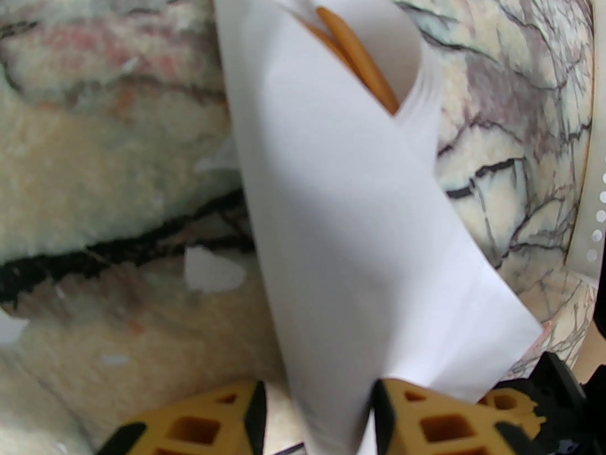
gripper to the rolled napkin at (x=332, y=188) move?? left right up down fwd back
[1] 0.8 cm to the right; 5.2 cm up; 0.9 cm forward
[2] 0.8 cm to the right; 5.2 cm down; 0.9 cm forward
1
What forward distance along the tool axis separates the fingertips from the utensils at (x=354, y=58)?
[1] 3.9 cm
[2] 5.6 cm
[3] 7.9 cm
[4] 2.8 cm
4
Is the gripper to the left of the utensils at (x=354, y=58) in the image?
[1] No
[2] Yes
2
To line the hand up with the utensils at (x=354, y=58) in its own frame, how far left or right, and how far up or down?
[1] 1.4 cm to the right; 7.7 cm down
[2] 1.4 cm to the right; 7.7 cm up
2
